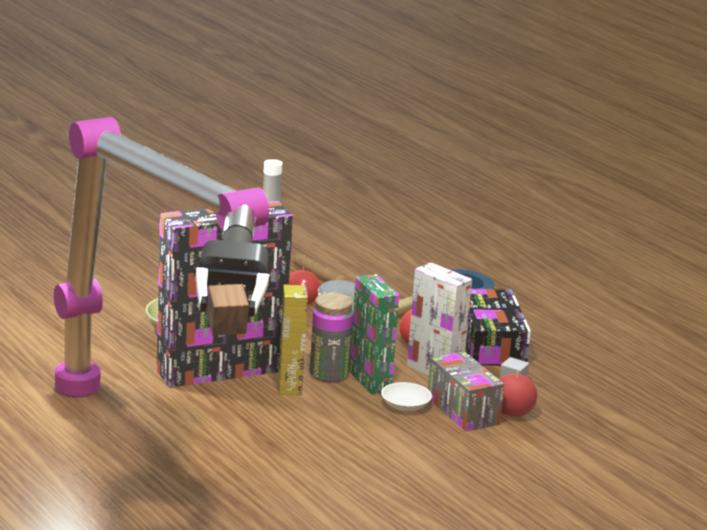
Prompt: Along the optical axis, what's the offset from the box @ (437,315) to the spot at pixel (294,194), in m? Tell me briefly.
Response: Close to 0.77m.

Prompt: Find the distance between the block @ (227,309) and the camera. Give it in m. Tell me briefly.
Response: The camera is 2.49m from the block @ (227,309).

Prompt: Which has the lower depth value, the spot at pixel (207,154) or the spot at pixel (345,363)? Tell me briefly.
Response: The spot at pixel (345,363).

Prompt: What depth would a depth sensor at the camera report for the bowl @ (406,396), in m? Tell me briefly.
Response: Around 3.07m.

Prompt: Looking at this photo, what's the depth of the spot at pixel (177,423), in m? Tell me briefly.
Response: It's 2.95m away.

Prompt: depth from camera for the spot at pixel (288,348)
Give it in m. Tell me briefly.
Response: 3.03m or so.

